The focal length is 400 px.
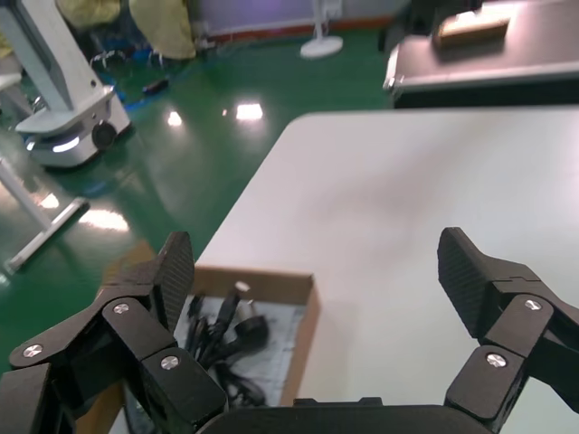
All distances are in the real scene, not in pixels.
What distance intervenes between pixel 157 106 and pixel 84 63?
59.8 cm

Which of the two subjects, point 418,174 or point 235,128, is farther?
point 235,128

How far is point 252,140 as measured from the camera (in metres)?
2.35

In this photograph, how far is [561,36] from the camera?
138.0 centimetres

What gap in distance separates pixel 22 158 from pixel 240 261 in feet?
9.43

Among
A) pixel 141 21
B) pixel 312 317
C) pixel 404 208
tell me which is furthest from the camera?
pixel 141 21

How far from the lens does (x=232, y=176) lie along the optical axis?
2111 mm

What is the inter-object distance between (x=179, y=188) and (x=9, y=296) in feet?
3.00

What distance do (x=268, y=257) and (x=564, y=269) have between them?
12.97 inches

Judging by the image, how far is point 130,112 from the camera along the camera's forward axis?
9.721ft

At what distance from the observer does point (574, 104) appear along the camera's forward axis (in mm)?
1279

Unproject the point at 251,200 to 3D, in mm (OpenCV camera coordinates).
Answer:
(-59, -25, 604)

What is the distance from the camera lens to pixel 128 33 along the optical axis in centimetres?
395.5

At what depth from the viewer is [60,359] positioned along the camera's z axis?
3.69 inches

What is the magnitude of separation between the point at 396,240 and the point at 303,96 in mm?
2345

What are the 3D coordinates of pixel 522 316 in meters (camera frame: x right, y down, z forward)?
(0.061, 0.026, 0.102)

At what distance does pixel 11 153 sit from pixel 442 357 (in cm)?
329.6

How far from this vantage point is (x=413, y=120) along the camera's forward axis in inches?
26.50

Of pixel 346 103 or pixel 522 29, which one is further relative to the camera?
pixel 346 103

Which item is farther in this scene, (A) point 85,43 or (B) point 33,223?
(A) point 85,43

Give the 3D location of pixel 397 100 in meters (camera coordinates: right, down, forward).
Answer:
(0.385, -0.414, 1.405)

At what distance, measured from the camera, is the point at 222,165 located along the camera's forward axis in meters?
2.22

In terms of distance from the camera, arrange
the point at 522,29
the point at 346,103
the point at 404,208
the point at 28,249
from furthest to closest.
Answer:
the point at 346,103
the point at 28,249
the point at 522,29
the point at 404,208
